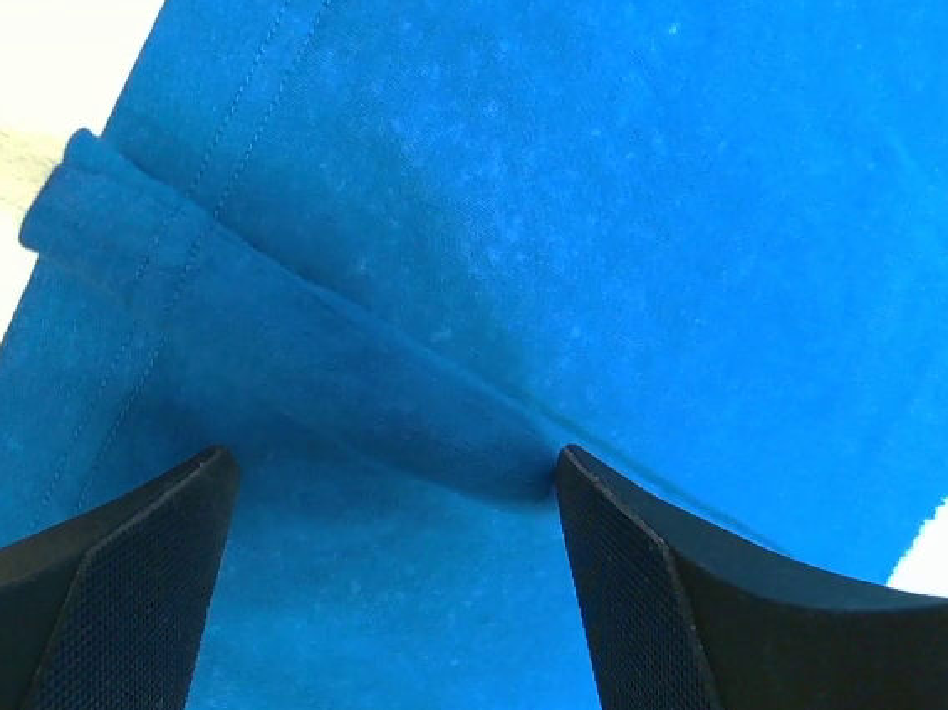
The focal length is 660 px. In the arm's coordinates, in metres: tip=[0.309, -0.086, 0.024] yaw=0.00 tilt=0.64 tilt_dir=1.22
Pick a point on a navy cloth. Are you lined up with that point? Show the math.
Navy cloth: pixel (398, 234)
Going straight down, the gripper lands at: (382, 447)
Gap right in the image ≈ 0.005 m
Gap up in the image ≈ 0.050 m
Image right, in the arm's axes = (cos(yaw), sin(yaw)) = (cos(0.00), sin(0.00)) = (1.000, 0.000)
Image up, in the arm's axes = (-sin(yaw), cos(yaw)) = (0.000, 1.000)
Move = gap right × image right + gap up × image up = 0.005 × (1.000, 0.000) + 0.050 × (0.000, 1.000) = (0.005, 0.050) m
Goal = tip + move = (0.309, -0.086) + (0.005, 0.050) = (0.314, -0.036) m
Distance to move = √(0.005² + 0.050²) = 0.050 m
Lined up (within 0.02 m)? 0.050 ≥ 0.02, so no
